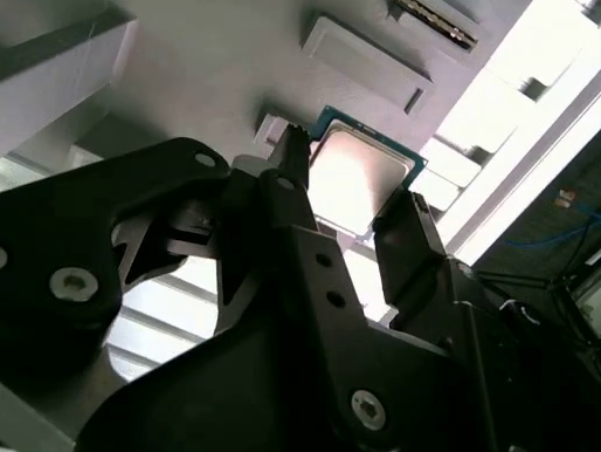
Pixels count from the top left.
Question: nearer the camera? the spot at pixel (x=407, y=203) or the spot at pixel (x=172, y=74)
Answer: the spot at pixel (x=407, y=203)

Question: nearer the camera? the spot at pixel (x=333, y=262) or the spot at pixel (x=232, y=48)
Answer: the spot at pixel (x=333, y=262)

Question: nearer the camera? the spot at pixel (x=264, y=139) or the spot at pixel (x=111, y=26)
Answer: the spot at pixel (x=111, y=26)

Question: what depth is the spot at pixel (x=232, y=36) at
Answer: 20.0 cm

